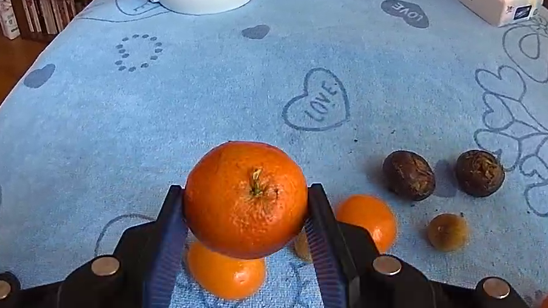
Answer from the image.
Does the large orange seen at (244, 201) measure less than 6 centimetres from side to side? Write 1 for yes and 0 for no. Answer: 1
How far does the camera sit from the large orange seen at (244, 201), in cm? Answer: 10.0 centimetres
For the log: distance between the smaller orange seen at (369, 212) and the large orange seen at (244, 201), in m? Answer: 0.133 metres
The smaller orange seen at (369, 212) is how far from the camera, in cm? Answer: 20.4 centimetres
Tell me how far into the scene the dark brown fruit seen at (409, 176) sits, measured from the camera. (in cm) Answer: 22.7 centimetres
